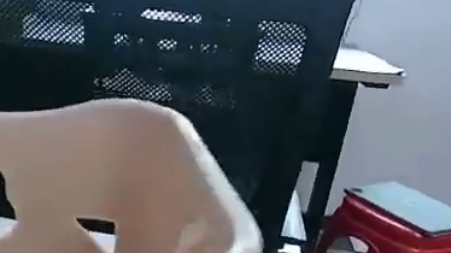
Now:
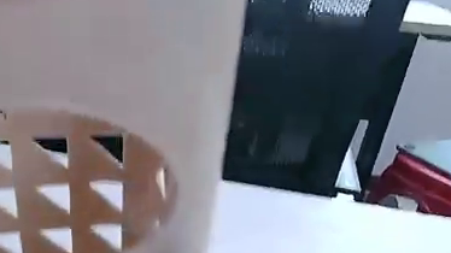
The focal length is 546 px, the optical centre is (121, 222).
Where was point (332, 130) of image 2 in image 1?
[275, 182]
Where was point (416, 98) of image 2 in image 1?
[362, 141]
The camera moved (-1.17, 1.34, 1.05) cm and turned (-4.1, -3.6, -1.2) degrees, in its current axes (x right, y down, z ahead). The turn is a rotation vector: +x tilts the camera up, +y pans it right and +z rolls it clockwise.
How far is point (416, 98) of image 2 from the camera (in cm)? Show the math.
Match in image 1: (362, 141)
Lens distortion: small
Without the rotation = (362, 141) rotated by (4.1, 3.6, 1.2) degrees = (410, 103)
Disparity in x = 410 − 416 = -6 px, too small to triangulate
Estimated depth ≈ 172.7 cm
